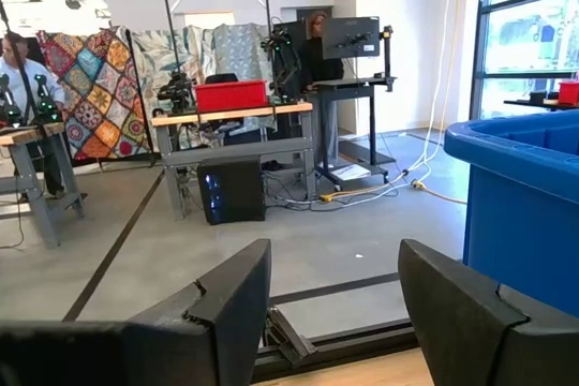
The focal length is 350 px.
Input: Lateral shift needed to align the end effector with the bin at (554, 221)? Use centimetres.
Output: 11.8cm to the right
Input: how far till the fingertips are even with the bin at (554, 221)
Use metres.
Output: approximately 0.065m
